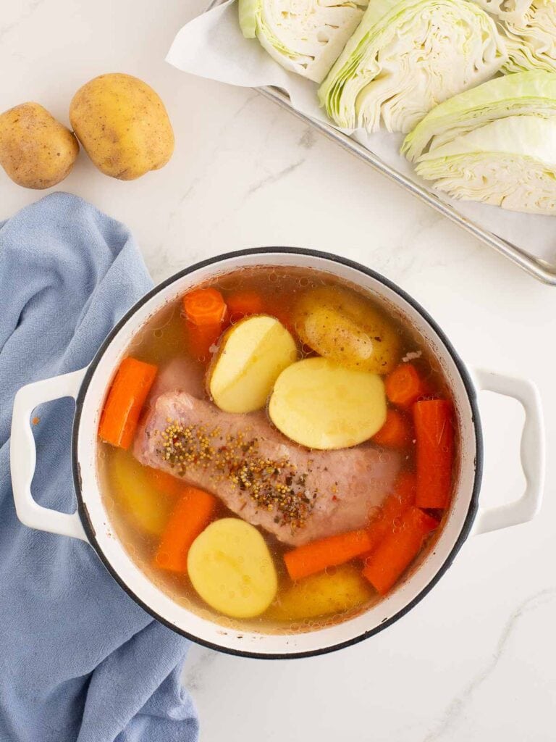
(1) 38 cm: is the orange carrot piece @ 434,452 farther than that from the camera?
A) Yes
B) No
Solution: A) Yes
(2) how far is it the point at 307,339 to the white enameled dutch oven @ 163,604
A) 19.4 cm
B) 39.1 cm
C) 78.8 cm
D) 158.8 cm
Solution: A) 19.4 cm
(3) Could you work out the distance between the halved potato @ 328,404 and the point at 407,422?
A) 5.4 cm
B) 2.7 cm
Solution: A) 5.4 cm
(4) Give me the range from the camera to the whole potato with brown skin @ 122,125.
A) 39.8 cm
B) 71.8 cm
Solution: B) 71.8 cm
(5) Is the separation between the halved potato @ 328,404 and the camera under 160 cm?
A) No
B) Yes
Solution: B) Yes
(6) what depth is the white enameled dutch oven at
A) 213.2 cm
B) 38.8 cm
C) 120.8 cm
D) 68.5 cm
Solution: D) 68.5 cm
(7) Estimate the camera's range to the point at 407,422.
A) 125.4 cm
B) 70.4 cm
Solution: B) 70.4 cm
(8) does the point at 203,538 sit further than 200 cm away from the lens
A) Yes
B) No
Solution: B) No
